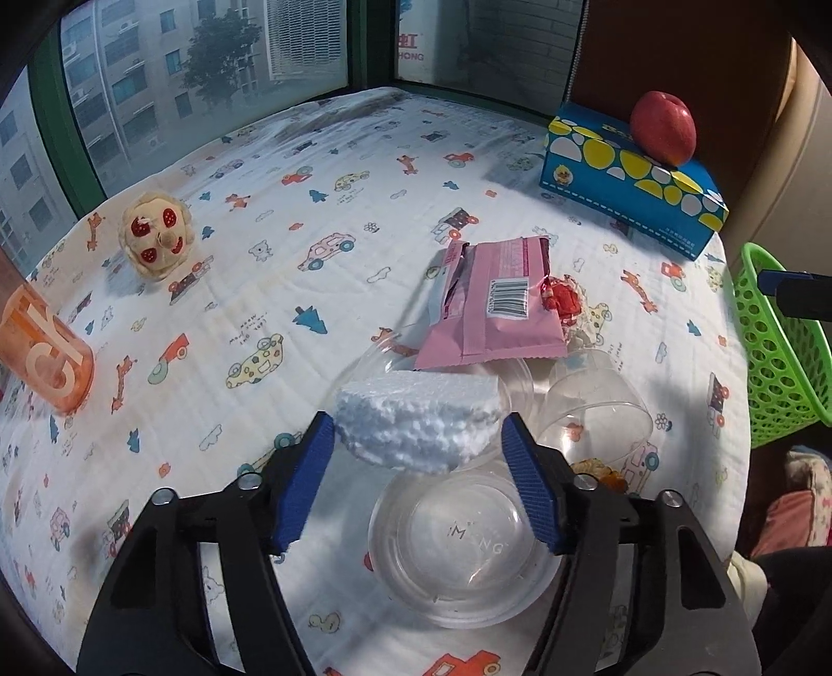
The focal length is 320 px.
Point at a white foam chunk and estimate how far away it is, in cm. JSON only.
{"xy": [421, 416], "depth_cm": 10.4}
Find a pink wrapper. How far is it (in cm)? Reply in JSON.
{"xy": [494, 317], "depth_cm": 16.1}
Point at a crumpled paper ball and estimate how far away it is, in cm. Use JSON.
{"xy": [570, 307], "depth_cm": 16.7}
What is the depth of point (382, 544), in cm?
12.6
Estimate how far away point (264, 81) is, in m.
0.39
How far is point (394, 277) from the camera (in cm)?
23.8
